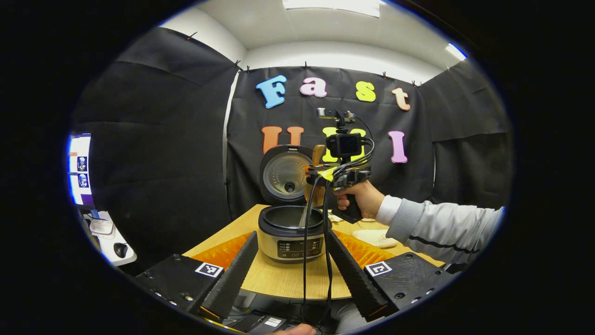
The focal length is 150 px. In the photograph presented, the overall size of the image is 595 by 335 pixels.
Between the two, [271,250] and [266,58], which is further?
[266,58]

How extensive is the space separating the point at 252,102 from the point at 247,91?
5.64 inches

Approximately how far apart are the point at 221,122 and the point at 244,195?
0.634 m

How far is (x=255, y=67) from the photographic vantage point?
40.91 inches

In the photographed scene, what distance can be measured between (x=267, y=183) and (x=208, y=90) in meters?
0.878

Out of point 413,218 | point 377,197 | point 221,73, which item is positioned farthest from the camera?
point 221,73

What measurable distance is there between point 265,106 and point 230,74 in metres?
0.475

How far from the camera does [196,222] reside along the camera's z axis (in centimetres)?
75.3

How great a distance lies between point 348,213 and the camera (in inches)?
11.63

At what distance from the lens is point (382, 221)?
0.238 metres

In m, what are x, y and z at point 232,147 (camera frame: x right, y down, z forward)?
(-0.476, -0.177, 1.015)

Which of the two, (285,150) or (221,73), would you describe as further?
(221,73)

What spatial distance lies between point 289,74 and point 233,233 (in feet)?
4.244

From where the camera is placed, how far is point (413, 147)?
85.5cm

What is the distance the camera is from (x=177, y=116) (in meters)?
0.589

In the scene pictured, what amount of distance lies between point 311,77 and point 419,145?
1.049m

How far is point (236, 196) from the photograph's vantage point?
3.435ft

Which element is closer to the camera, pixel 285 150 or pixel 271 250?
pixel 271 250

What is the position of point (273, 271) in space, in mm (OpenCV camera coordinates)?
(-63, 317, 310)

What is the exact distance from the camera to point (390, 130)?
0.919 metres

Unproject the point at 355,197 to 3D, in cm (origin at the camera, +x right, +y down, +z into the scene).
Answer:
(12.1, 6.6, 28.3)

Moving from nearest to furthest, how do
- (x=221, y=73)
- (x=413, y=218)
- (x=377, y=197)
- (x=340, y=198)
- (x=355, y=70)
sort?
(x=413, y=218)
(x=377, y=197)
(x=340, y=198)
(x=221, y=73)
(x=355, y=70)

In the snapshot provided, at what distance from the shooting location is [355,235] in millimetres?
487
